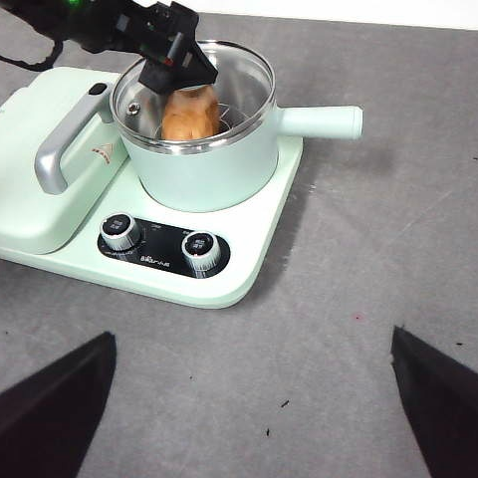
Q: From this vantage point, how far off is the pot at x=203, y=179?
A. 11.0 cm B. 41.3 cm C. 26.6 cm D. 17.1 cm
A: B
Q: Check whether the end effector's approach axis comes within 4 cm of the pot at x=203, y=179.
A. Yes B. No
A: B
